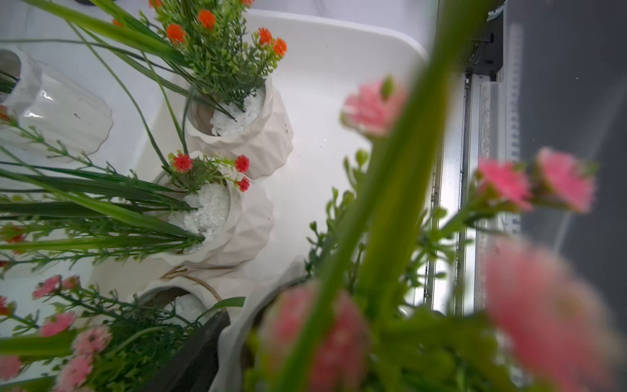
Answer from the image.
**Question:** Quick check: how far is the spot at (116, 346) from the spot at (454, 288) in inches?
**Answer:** It comes to 10 inches.

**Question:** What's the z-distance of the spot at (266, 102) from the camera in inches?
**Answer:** About 7 inches.

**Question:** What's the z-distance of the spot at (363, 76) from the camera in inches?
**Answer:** 10 inches or so.

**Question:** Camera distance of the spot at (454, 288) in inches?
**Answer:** It's 9 inches away.

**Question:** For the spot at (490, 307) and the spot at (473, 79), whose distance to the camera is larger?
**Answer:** That's the spot at (473, 79).

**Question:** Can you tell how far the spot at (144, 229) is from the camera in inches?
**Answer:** I'd estimate 5 inches.

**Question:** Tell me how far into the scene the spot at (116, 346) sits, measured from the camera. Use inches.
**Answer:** 4 inches.

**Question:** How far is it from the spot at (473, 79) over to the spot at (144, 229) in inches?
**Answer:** About 14 inches.

